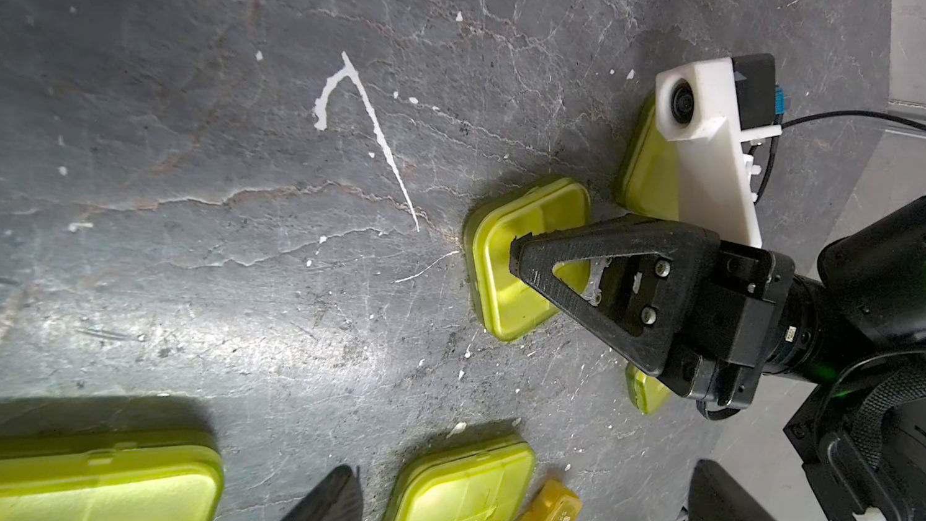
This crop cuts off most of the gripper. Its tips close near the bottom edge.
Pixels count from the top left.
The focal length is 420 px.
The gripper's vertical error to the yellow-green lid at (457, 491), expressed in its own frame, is 5.0 inches down.
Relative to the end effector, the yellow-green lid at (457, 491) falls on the left.
